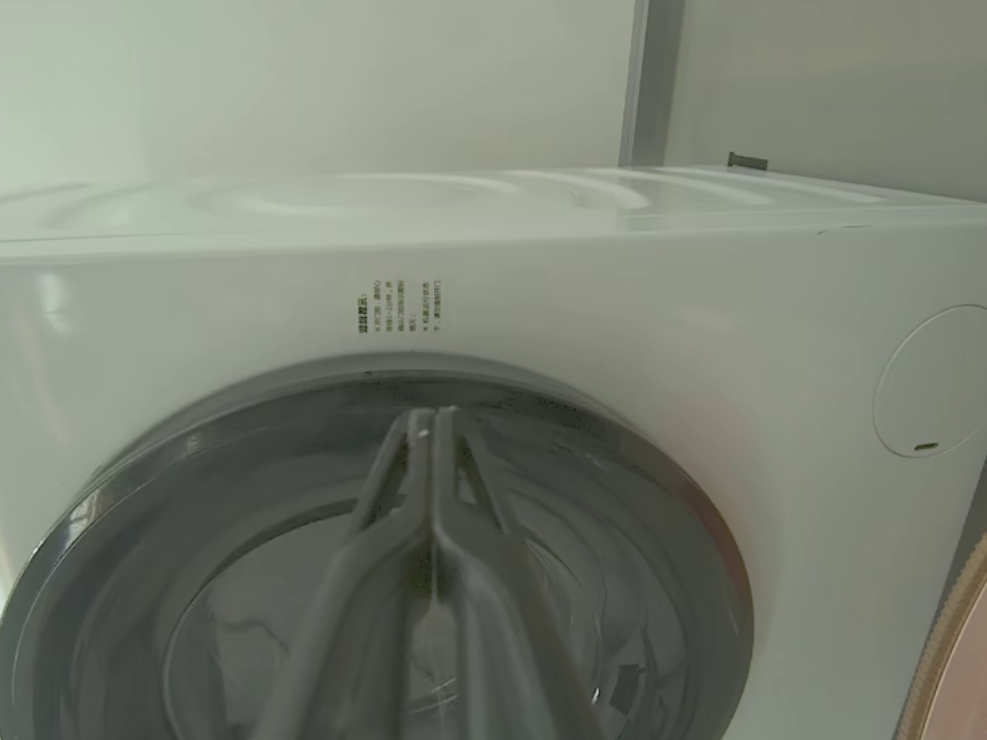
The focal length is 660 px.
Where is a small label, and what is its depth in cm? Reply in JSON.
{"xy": [399, 305], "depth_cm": 37.8}
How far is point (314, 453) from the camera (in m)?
0.383
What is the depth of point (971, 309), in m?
0.424
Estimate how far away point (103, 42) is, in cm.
79.1
